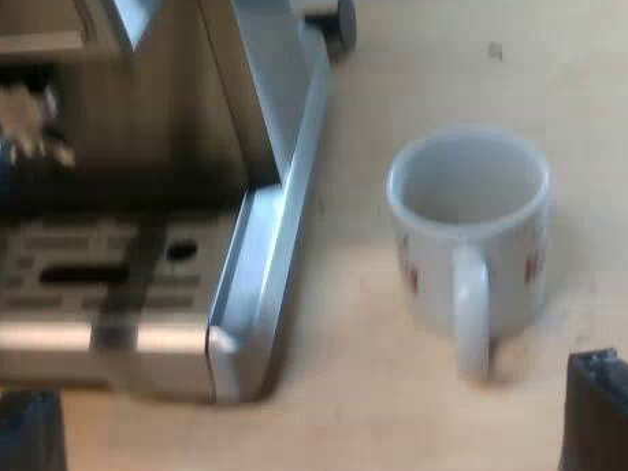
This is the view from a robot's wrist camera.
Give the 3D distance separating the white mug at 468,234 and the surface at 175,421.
They're about 20cm apart.
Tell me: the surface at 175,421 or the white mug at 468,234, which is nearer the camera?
The nearer one is the white mug at 468,234.
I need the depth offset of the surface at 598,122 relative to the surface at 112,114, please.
9cm farther.
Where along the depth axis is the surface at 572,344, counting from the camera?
I'd say 46cm.
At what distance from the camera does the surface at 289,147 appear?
Somewhere near 54cm.
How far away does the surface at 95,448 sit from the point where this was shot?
Looks like 46cm.
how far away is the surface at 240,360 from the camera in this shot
The depth is 44cm.
